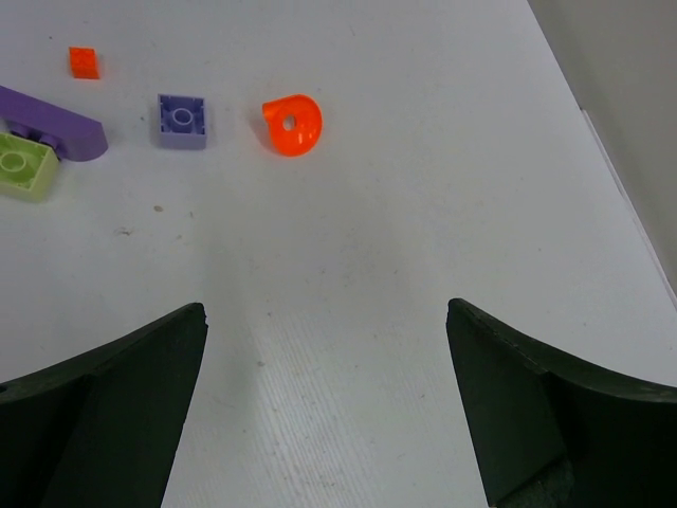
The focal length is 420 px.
Input: How far away is the small purple brick at (x=182, y=113) from the hand's fingertips?
(A) 0.218 metres
(B) 0.069 metres
(C) 0.123 metres
Output: (A) 0.218 metres
Input: how far from the lime curved brick at (x=29, y=163) are the gripper tips right now
(A) 0.224 metres
(B) 0.553 metres
(C) 0.352 metres
Output: (A) 0.224 metres
